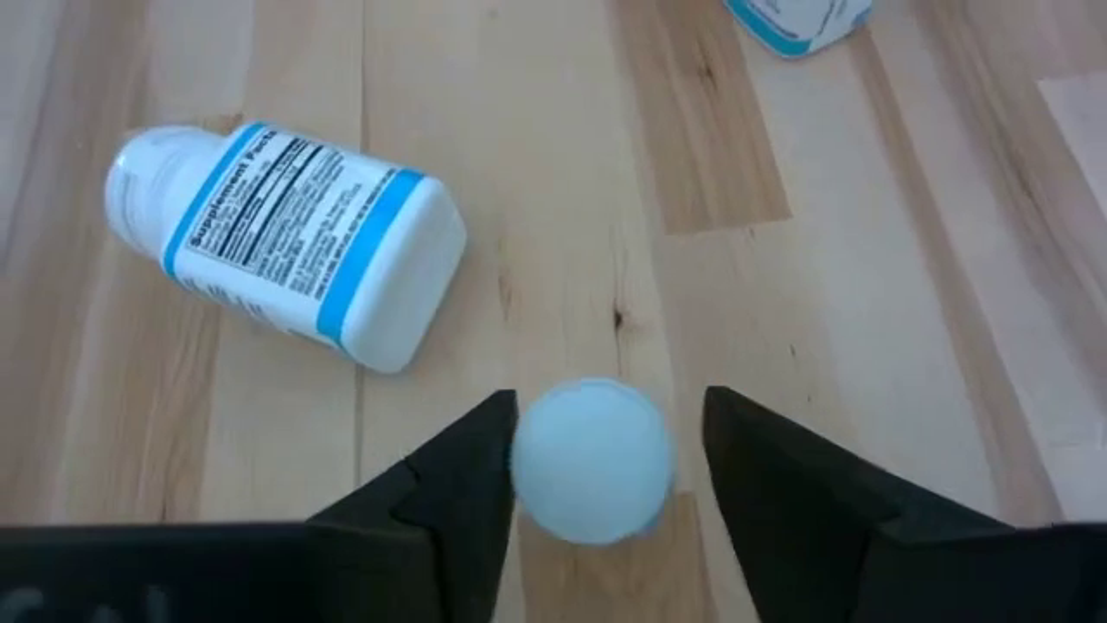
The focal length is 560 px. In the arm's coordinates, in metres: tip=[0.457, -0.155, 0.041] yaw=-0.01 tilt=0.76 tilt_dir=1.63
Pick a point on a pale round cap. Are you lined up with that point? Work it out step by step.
Pale round cap: pixel (594, 443)
Going straight down, the gripper lands at: (610, 415)
Offset right in the image ≈ -0.003 m
Offset up in the image ≈ -0.009 m
Image right, in the arm's axes = (cos(yaw), sin(yaw)) = (cos(-0.01), sin(-0.01)) = (1.000, -0.010)
Image up, in the arm's axes = (-sin(yaw), cos(yaw)) = (0.010, 1.000)
Move = offset right * image right + offset up * image up = -0.003 * (1.000, -0.010) + (-0.009) * (0.010, 1.000) = (-0.003, -0.009) m
Target = tip + move = (0.457, -0.155) + (-0.003, -0.009) = (0.454, -0.164) m
Length of the move = sqrt((-0.003)^2 + (-0.009)^2) = 0.009 m
Lined up (within 0.02 m)? 0.009 < 0.02, so yes
